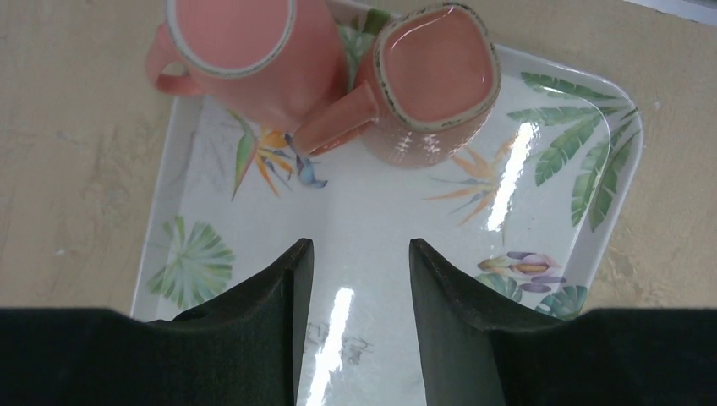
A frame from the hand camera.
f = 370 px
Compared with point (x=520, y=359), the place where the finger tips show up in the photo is higher.
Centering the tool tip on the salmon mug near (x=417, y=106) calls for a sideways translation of 2.3 cm right.
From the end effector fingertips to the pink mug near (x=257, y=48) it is 9.2 cm.
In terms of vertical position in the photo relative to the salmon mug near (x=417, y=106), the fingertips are further down.
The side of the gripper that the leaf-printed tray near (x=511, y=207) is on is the right.
